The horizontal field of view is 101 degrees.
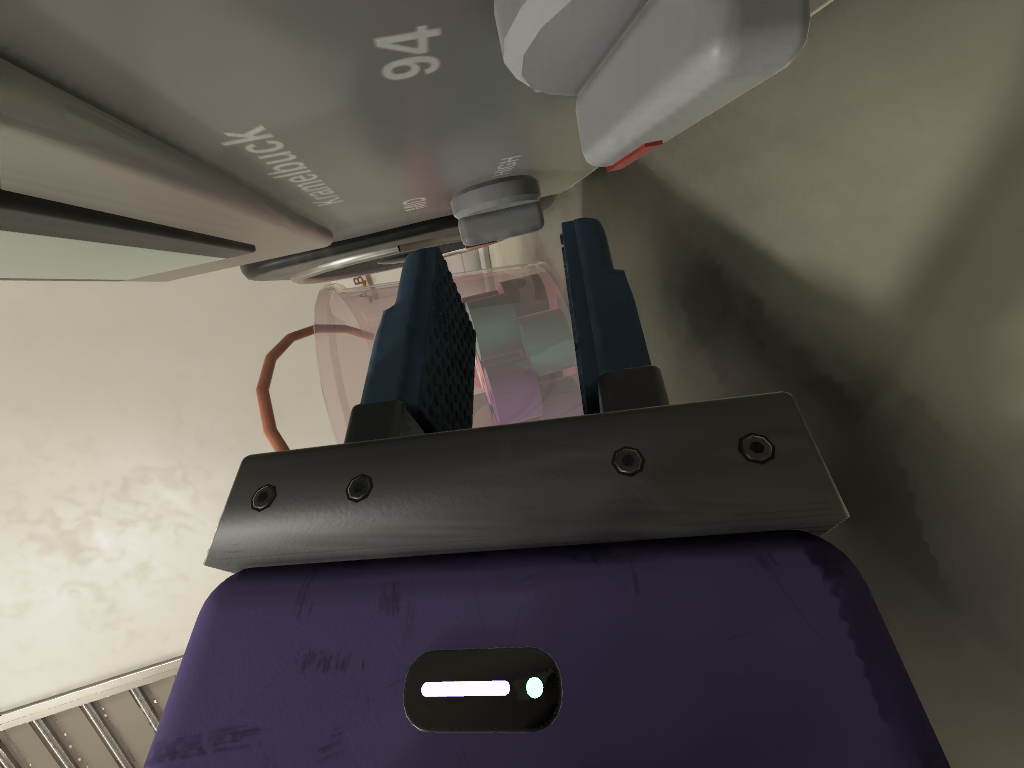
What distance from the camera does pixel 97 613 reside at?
23.91 inches

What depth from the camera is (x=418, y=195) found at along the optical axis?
102mm

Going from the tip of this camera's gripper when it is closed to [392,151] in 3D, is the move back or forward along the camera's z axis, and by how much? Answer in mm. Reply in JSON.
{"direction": "back", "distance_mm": 61}

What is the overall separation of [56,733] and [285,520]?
1022mm

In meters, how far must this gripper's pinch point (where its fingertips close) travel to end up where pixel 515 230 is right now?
0.019

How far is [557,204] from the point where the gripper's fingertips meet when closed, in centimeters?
9.6

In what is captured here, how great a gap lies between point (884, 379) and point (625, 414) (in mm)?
43

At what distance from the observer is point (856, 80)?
0.061 m

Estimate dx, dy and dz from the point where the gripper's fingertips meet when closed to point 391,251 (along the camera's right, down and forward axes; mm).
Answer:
(-47, -21, 34)

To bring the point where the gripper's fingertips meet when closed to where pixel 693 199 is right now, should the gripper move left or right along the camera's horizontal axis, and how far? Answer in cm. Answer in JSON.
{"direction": "right", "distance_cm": 4.4}

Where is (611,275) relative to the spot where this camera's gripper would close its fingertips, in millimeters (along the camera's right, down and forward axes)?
(22, 6, -34)

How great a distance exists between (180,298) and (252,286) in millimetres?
87

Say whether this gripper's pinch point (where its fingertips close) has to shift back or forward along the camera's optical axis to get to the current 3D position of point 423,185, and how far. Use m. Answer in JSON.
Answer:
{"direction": "back", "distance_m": 0.034}

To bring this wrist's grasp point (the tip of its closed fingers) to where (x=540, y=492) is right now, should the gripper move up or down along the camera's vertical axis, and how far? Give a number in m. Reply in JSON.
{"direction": "down", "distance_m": 0.046}

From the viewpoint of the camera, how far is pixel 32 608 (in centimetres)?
59.0

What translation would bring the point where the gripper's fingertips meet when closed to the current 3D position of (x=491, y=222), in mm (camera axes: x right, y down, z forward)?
(-6, -12, -18)

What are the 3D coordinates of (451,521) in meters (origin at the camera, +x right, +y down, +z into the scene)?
(-0.009, 0.021, 0.063)

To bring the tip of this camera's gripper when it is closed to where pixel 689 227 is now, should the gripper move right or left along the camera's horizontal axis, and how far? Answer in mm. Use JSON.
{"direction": "right", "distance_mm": 45}

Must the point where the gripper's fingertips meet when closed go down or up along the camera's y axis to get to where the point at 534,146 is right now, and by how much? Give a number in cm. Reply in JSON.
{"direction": "up", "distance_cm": 1.7}

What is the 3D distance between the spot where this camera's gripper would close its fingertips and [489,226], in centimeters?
2.2
